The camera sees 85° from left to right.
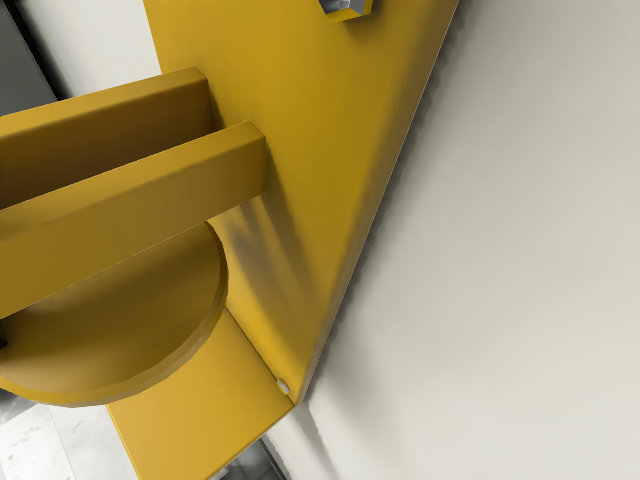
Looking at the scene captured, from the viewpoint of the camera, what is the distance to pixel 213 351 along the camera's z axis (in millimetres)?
246

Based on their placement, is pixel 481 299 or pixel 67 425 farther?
pixel 67 425

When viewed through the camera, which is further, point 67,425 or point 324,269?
point 67,425

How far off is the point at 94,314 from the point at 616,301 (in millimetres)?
118

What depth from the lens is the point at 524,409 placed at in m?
0.070

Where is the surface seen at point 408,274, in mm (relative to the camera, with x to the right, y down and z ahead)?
(20, 8, 79)

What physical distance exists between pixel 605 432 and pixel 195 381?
22.8 cm

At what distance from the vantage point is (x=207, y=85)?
9.6 centimetres

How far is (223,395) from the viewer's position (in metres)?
0.231

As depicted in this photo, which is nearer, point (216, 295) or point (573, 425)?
point (573, 425)

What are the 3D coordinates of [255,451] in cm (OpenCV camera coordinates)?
(-19.0, 62.3, 103.1)

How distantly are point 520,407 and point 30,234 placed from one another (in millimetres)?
99

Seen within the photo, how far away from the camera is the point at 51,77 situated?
760mm

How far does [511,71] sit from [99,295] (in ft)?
0.374

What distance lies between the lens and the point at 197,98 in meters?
0.097

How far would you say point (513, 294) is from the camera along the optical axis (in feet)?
0.192

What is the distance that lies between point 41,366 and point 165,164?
0.213 ft

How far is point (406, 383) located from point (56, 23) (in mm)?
424

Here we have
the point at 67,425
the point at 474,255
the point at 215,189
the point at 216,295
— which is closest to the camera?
the point at 474,255

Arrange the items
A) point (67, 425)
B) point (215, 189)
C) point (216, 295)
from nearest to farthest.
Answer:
1. point (215, 189)
2. point (216, 295)
3. point (67, 425)

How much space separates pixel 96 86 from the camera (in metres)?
0.313

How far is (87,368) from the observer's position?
0.302ft

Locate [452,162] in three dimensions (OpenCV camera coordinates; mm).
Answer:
(21, -12, 56)
